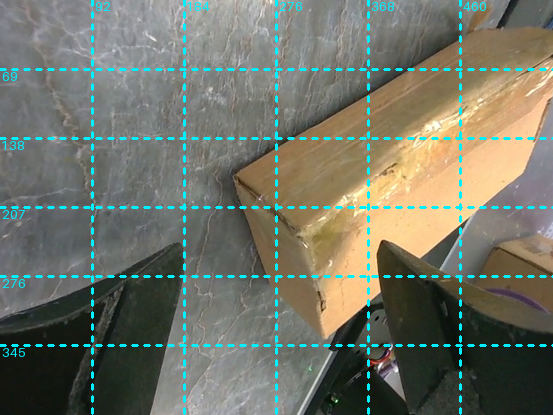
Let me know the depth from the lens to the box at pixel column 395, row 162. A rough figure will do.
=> approximately 14 centimetres
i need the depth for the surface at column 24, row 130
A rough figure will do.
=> approximately 11 centimetres
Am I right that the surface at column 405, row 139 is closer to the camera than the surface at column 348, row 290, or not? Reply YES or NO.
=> YES
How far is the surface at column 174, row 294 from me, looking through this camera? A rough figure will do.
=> approximately 14 centimetres
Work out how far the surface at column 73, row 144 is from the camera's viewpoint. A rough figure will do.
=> approximately 12 centimetres
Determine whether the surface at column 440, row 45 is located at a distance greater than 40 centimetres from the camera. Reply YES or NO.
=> NO
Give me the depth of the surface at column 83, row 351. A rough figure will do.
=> approximately 8 centimetres
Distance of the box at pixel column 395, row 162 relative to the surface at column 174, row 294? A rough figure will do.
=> approximately 10 centimetres
